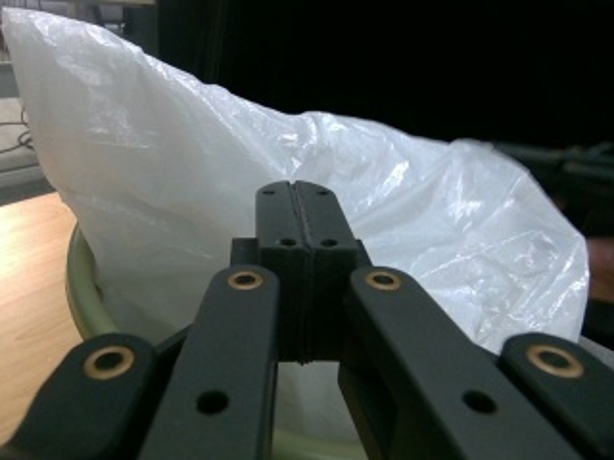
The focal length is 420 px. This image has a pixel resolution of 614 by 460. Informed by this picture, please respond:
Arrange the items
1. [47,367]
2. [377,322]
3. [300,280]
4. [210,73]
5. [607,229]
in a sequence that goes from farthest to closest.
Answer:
[210,73] > [47,367] > [607,229] > [300,280] > [377,322]

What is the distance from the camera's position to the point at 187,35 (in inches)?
64.45

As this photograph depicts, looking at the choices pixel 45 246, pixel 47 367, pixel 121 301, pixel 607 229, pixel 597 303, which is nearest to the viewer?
pixel 121 301

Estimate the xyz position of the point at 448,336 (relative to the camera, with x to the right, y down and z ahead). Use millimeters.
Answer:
(21, 16, 65)

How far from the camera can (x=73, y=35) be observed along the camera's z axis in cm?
12.4

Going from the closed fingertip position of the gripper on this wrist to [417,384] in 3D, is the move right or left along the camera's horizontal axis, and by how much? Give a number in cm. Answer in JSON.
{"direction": "right", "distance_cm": 2.0}

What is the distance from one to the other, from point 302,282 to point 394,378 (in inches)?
1.26

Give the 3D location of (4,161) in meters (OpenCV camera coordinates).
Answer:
(-1.316, -0.298, 1.686)

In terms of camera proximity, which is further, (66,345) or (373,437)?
(66,345)

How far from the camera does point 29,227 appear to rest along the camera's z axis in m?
0.46

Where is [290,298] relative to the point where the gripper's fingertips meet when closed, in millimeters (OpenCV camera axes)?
(2, 19, -18)

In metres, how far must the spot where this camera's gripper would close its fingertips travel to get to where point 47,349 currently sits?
0.33

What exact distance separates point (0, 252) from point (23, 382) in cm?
17.8

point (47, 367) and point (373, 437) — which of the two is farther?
point (47, 367)

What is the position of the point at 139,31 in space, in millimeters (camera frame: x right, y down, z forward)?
(-750, -888, 1788)

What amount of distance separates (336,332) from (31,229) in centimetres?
48.8

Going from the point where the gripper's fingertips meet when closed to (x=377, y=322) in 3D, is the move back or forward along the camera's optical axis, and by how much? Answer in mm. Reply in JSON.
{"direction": "back", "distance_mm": 39}

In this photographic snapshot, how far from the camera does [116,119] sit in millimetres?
126

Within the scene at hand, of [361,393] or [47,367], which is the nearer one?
[361,393]

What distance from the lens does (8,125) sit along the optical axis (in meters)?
1.96

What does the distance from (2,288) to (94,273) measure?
0.997ft

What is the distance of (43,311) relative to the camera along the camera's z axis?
1.194 feet

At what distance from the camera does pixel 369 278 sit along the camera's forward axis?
8.1 cm

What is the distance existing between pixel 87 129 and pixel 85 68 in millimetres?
19

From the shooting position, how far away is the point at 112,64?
12.5 centimetres

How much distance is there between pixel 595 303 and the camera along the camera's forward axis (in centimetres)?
28.5
